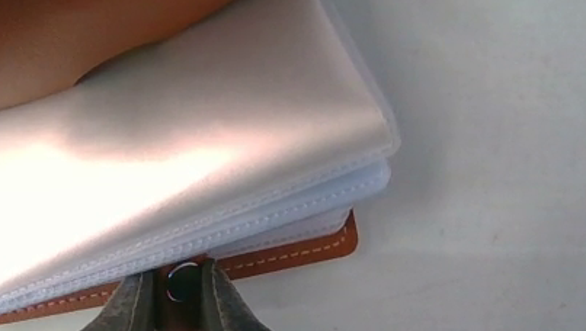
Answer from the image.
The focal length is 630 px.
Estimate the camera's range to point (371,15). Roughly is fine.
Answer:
170 mm.
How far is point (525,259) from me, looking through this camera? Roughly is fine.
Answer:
190 mm.
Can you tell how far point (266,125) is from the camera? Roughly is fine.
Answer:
127 mm.
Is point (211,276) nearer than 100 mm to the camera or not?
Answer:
Nope.
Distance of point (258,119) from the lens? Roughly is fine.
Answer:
127 mm.
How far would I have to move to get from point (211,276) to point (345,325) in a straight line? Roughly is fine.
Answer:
64 mm.
